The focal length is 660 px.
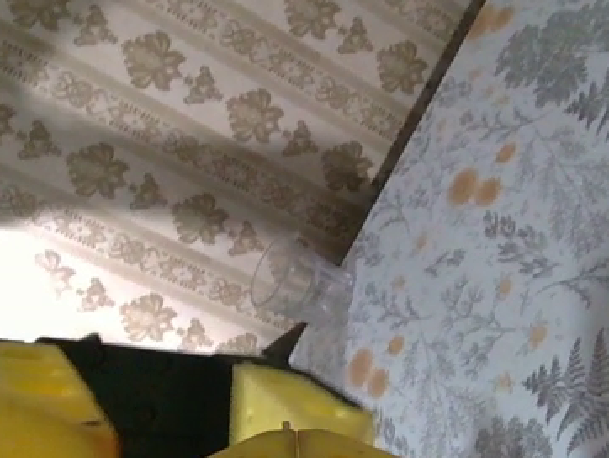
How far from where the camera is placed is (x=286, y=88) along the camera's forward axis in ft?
2.590

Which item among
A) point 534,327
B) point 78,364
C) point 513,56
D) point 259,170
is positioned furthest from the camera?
point 259,170

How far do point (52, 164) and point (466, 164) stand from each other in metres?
0.453

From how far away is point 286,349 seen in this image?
2.814 feet

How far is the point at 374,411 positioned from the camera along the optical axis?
608 millimetres

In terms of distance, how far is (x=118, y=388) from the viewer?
0.616ft

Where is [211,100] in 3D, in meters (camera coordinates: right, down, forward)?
(-0.110, -0.151, 0.767)

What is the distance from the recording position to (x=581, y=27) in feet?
1.901

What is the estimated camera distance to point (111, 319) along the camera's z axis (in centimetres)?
80.2

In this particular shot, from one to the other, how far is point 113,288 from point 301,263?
0.235 metres

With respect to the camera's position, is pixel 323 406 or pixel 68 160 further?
pixel 68 160

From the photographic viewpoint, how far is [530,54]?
2.060 ft

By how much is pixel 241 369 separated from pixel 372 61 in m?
0.683

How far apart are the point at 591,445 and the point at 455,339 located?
16.1 cm

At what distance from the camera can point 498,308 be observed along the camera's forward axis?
52.4 cm

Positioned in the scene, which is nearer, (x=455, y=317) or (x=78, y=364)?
(x=78, y=364)

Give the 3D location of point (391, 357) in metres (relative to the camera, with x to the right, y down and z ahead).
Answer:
(0.081, 0.120, 0.620)

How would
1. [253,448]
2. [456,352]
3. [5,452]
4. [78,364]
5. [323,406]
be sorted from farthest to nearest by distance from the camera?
1. [456,352]
2. [78,364]
3. [323,406]
4. [5,452]
5. [253,448]

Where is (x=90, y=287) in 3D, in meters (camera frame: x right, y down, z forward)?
(-0.258, 0.070, 0.783)

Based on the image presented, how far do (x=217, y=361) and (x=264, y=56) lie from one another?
0.620m

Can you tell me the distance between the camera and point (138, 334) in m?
0.819

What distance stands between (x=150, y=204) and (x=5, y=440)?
68.5cm

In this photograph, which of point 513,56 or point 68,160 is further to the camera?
point 68,160
